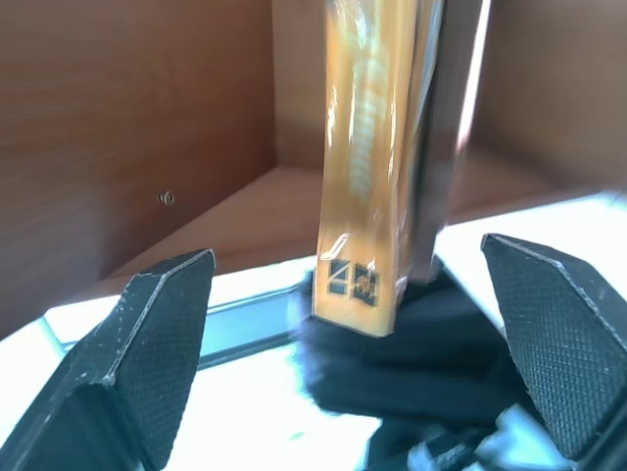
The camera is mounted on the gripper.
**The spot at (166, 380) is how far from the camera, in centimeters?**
~7.3 centimeters

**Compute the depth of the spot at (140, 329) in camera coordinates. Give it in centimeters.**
~6.5 centimeters

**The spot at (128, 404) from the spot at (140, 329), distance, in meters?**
~0.012 meters

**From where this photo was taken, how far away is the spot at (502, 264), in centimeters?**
~9.6 centimeters

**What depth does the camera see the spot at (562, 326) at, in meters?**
~0.072 meters

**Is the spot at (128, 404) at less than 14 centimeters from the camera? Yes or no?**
Yes

